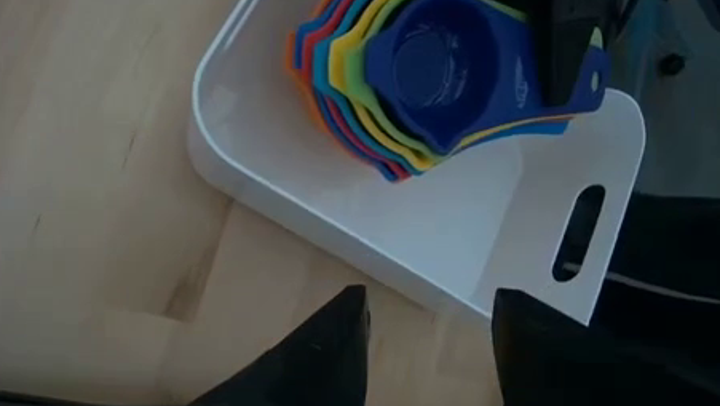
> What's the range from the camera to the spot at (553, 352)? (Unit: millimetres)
Approx. 74 mm.
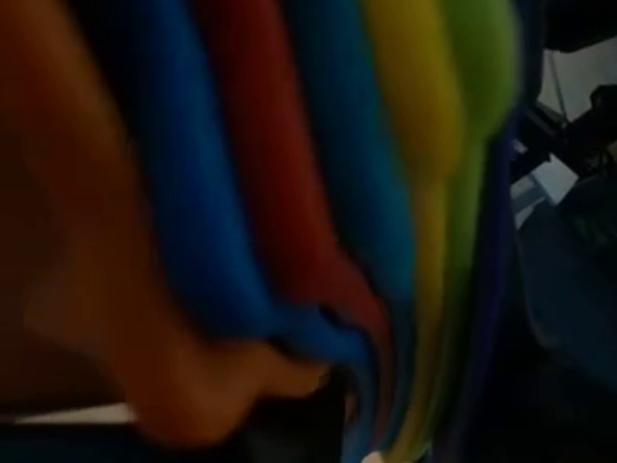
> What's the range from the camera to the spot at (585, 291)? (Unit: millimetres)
Approx. 1311 mm.
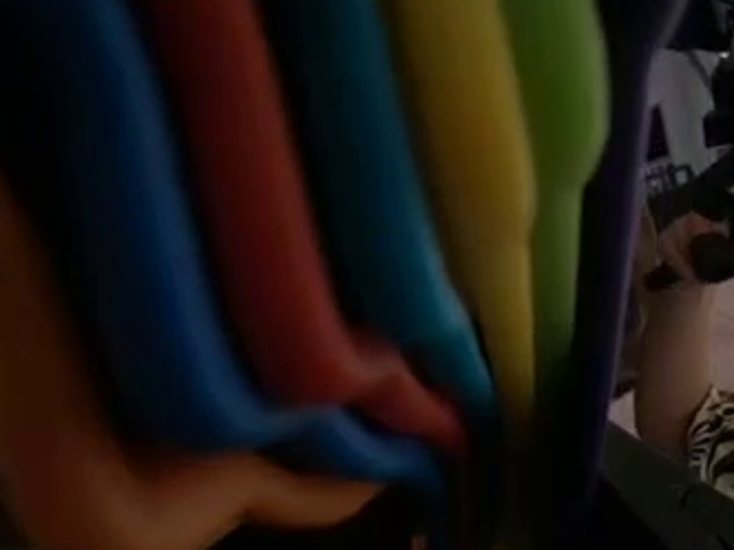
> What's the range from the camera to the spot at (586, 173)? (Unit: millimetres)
Approx. 60 mm.
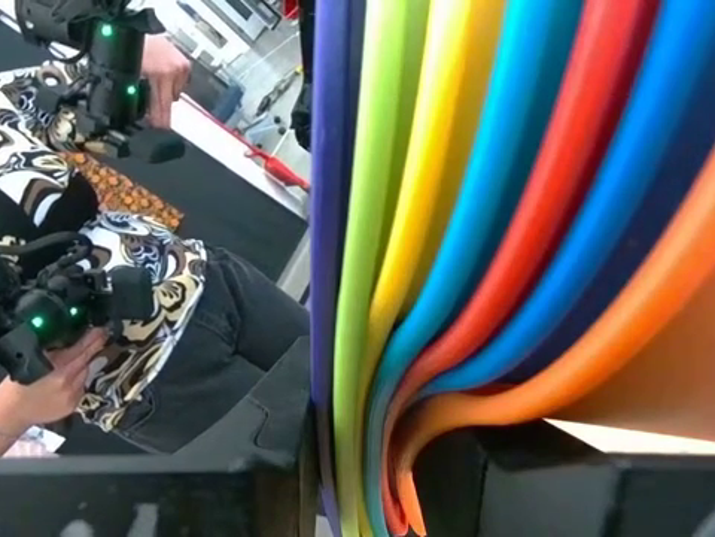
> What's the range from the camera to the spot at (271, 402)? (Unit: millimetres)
Approx. 71 mm.
